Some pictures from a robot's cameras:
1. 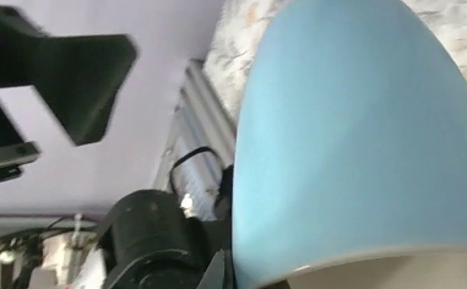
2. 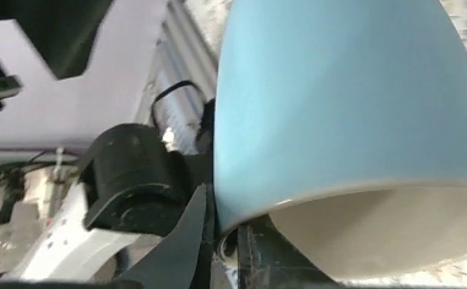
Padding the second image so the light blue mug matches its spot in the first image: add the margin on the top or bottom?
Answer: top
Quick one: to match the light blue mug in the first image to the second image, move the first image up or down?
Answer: up
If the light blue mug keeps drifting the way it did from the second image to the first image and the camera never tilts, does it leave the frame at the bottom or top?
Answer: bottom
